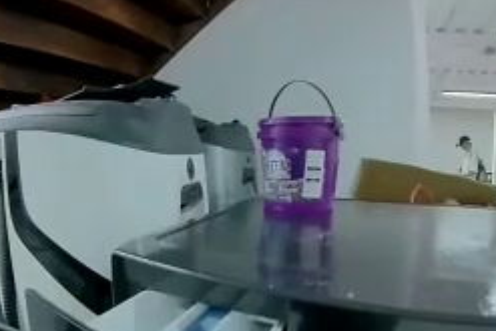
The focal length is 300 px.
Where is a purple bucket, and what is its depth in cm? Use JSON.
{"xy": [300, 147], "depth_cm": 51.2}
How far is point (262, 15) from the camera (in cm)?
157.2
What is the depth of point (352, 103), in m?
1.520
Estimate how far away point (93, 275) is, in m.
0.532
